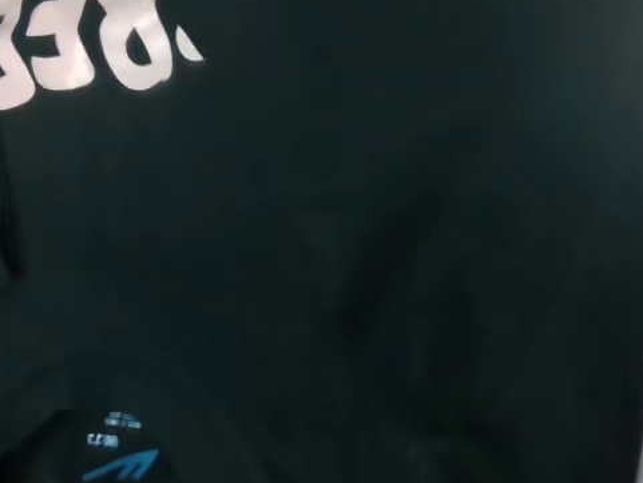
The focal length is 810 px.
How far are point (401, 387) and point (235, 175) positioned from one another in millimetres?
92

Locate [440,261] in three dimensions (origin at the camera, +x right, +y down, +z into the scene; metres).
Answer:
(0.036, 0.006, 0.242)

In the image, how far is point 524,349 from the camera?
0.754 ft

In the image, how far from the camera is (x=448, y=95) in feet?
0.774

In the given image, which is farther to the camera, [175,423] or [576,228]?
[175,423]

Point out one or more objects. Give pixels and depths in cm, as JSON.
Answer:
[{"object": "letters", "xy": [66, 31], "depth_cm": 32.3}, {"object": "shirt", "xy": [562, 284], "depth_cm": 22.3}]

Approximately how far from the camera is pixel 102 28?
1.022ft

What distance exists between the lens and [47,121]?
0.333 m

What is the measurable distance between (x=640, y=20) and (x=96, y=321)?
223 millimetres

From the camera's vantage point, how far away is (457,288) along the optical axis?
0.240m

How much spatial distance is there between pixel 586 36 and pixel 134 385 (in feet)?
0.671

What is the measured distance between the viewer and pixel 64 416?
337 millimetres

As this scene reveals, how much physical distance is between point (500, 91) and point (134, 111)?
0.473ft

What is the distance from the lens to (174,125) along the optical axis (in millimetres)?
295

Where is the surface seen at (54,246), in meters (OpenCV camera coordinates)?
(-0.109, 0.002, 0.333)

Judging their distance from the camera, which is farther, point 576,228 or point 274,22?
point 274,22

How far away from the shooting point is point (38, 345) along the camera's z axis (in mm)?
340

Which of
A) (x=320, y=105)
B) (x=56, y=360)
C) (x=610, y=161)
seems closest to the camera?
(x=610, y=161)
